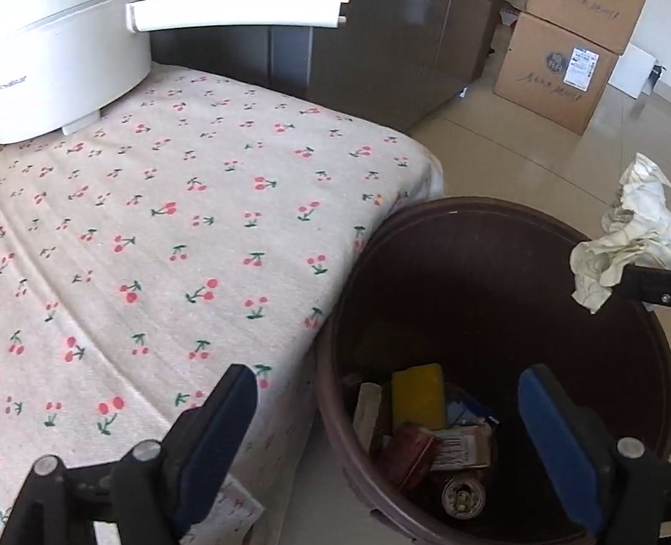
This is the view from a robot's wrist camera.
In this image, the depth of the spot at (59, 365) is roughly 15.3 centimeters.
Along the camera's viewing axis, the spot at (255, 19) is 28.7 centimeters out.
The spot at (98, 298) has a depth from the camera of 17.9 centimeters.
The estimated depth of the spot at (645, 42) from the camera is 147.8 centimeters.
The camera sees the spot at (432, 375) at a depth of 44.1 centimeters.
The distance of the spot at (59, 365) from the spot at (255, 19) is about 30.4 centimeters.
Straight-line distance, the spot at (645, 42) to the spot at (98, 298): 275.1 centimeters.
